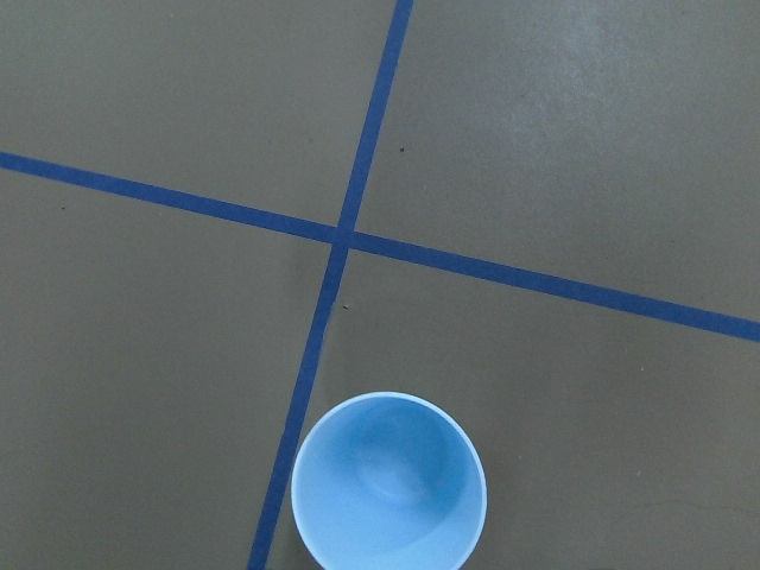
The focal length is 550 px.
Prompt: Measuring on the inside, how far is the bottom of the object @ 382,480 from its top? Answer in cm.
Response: 8 cm

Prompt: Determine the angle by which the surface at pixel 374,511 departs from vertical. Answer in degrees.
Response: 10°

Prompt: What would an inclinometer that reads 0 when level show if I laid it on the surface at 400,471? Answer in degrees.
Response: 1°

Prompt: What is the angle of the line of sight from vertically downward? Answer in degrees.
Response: 9°

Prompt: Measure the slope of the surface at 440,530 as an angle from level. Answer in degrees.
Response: 83°

